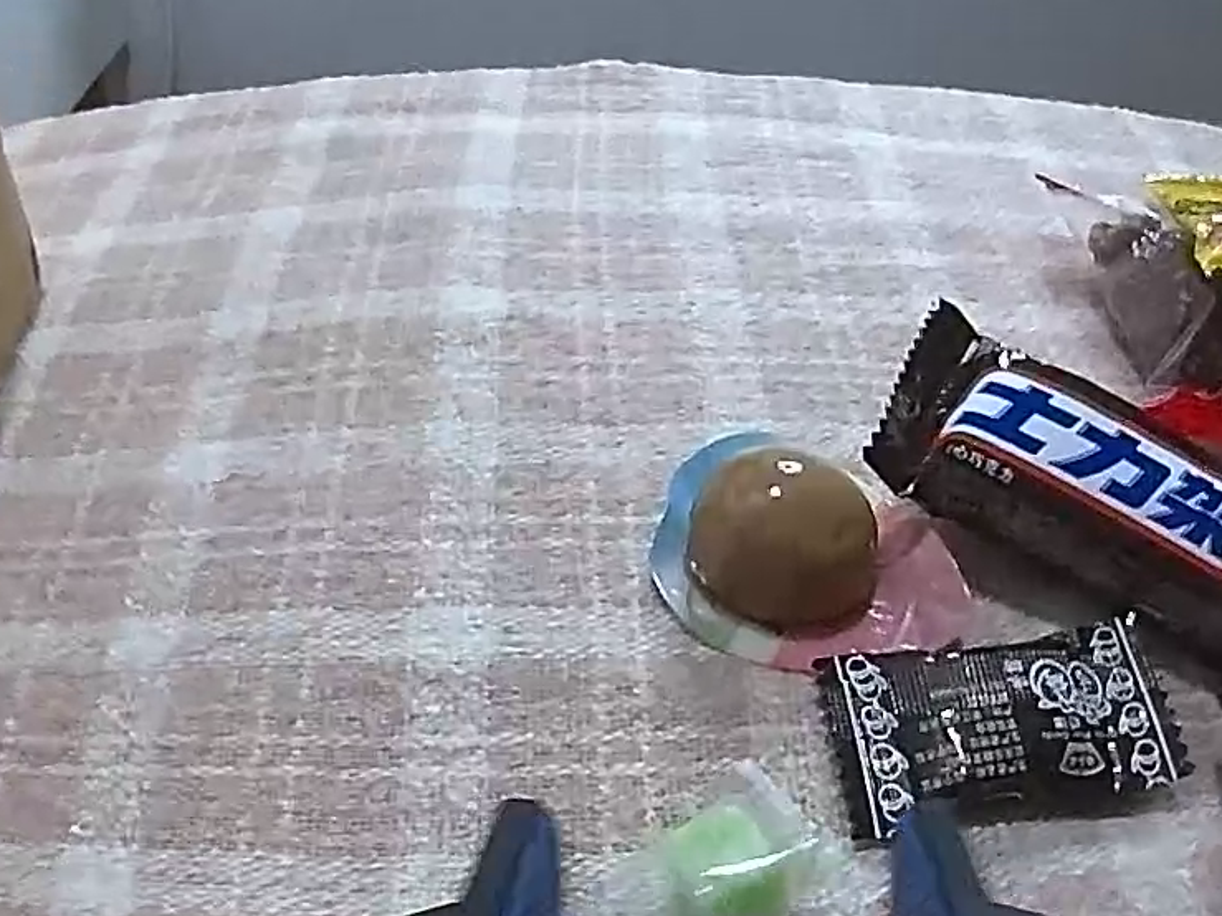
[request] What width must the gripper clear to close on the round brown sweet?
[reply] 27 millimetres
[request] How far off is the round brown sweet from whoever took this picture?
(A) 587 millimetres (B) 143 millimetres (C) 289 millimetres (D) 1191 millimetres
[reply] (B) 143 millimetres
